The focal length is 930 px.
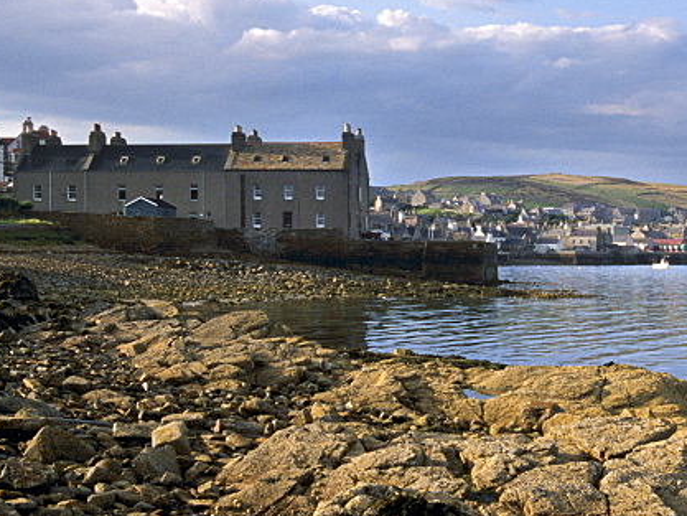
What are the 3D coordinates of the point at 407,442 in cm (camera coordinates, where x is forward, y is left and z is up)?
(1081, -76, -217)

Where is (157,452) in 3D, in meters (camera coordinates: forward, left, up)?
(11.02, 2.07, -2.23)

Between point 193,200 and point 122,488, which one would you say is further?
point 193,200

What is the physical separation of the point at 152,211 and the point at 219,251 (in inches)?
500

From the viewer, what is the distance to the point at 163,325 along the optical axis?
24978 millimetres

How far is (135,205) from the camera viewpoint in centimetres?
7555

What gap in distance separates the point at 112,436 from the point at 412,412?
4997 millimetres

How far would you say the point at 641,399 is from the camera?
14.6 metres

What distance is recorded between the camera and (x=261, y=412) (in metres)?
14.6

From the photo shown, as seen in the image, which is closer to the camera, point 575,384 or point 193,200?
point 575,384

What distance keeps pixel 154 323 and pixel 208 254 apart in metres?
37.5

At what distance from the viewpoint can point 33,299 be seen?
2921 centimetres

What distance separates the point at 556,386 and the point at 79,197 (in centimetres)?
7139

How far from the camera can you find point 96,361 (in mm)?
19540

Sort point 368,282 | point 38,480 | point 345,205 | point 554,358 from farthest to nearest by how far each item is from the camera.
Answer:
point 345,205 > point 368,282 > point 554,358 > point 38,480

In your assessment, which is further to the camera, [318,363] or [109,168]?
[109,168]

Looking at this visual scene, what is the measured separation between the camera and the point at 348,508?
7.83m

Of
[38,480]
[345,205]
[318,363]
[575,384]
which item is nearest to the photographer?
[38,480]

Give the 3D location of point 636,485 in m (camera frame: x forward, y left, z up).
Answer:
(8.83, -2.91, -2.28)

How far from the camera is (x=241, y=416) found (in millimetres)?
14415

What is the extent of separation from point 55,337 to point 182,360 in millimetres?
5405

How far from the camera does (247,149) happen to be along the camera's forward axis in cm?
8254

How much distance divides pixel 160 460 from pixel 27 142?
78.8 metres
